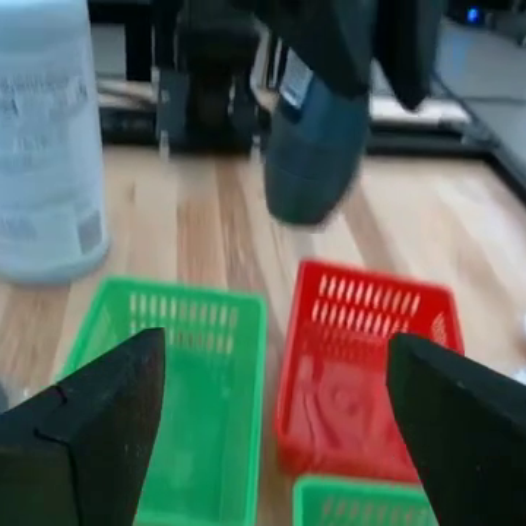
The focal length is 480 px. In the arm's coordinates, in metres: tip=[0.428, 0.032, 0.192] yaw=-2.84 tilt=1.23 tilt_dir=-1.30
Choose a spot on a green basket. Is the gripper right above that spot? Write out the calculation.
Green basket: at (199, 487)
Spot straight below the gripper: below the image
Gap right in the image ≈ -0.011 m
Gap up in the image ≈ 0.059 m
Image right, in the arm's axes = (cos(yaw), sin(yaw)) = (cos(-2.84), sin(-2.84)) = (-0.955, -0.297)
Image up, in the arm's axes = (-sin(yaw), cos(yaw)) = (0.297, -0.955)
Move = gap right × image right + gap up × image up = -0.011 × (-0.955, -0.297) + 0.059 × (0.297, -0.955) = (0.028, -0.053) m
Target = tip + move = (0.428, 0.032) + (0.028, -0.053) = (0.456, -0.021) m
Length of the move = √(0.028² + (-0.053)²) = 0.060 m
Lined up (within 0.02 m)? 0.060 ≥ 0.02, so no
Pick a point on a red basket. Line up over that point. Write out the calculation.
Red basket: at (355, 306)
Spot straight below the gripper: below the image
Gap right in the image ≈ 0.101 m
Gap up in the image ≈ 0.190 m
Image right, in the arm's axes = (cos(yaw), sin(yaw)) = (cos(-2.84), sin(-2.84)) = (-0.955, -0.297)
Image up, in the arm's axes = (-sin(yaw), cos(yaw)) = (0.297, -0.955)
Move = gap right × image right + gap up × image up = 0.101 × (-0.955, -0.297) + 0.190 × (0.297, -0.955) = (-0.040, -0.211) m
Target = tip + move = (0.428, 0.032) + (-0.040, -0.211) = (0.388, -0.179) m
Length of the move = √((-0.040)² + (-0.211)²) = 0.215 m
Lined up already (within 0.02 m)? 0.215 ≥ 0.02, so no
